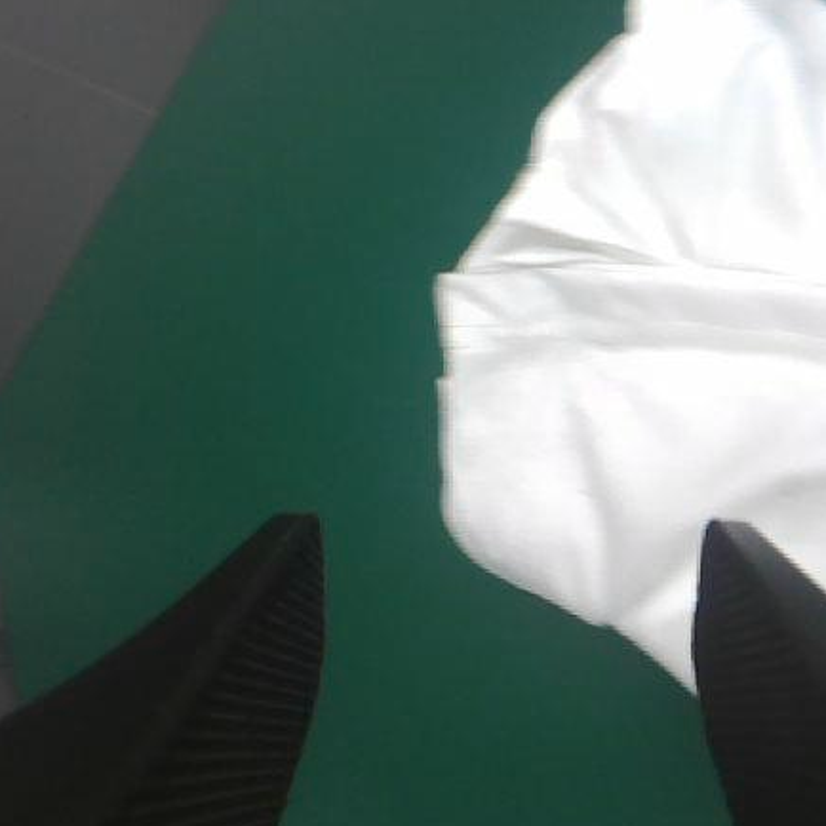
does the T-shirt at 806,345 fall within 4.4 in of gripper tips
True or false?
false
